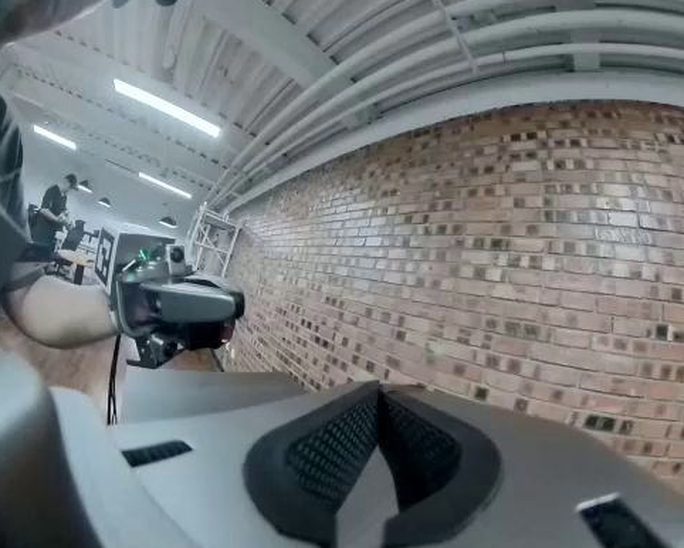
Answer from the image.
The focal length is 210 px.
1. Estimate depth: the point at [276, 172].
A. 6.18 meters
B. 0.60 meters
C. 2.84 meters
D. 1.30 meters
C
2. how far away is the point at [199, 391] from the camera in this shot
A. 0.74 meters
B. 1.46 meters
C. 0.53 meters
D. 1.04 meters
A
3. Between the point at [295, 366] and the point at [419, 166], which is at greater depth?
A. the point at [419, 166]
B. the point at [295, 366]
B
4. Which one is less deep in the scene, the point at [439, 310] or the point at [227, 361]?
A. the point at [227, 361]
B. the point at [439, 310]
B
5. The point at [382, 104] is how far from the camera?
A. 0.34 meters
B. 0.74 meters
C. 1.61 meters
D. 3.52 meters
C
